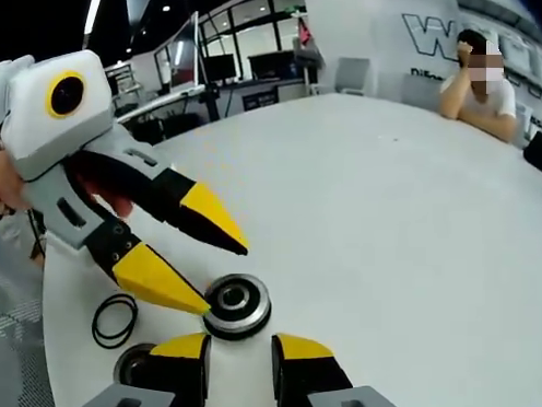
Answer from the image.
Is the surface at [279, 355] further back in the scene than the surface at [247, 37]? -> No.
Tell me the distance from the viewpoint to the surface at [389, 155]. -> Around 32.0 cm.
The surface at [180, 254] is how far from the camera? -> Around 18.6 cm.
The surface at [239, 330]: more than 25 cm from the lens or not? -> No.
I need to know if the surface at [350, 280] is closer than 30 cm to the camera. -> Yes.
